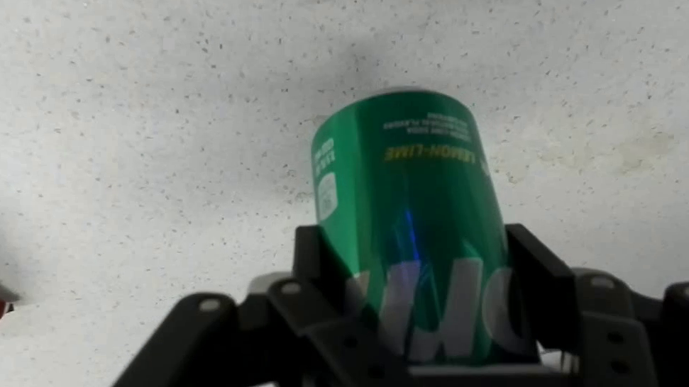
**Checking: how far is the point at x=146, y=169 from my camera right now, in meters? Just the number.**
0.301

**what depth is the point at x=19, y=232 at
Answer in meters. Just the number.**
0.314

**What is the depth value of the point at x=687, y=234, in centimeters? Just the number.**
46.2

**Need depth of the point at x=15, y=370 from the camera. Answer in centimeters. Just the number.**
40.9

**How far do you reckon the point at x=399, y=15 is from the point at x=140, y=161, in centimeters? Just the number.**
16.7

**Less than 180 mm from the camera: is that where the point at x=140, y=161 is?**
No

